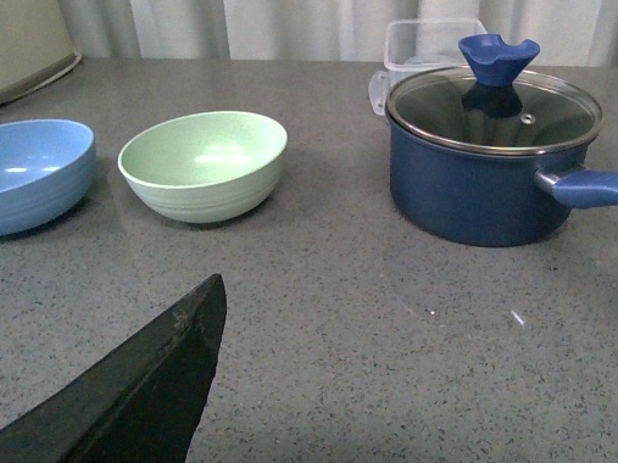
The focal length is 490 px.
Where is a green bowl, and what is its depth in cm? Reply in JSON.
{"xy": [201, 167], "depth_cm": 45.1}
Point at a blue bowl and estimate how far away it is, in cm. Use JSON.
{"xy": [28, 196], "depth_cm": 35.6}
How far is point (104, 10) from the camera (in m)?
0.76
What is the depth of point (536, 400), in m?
0.26
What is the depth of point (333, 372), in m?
0.28
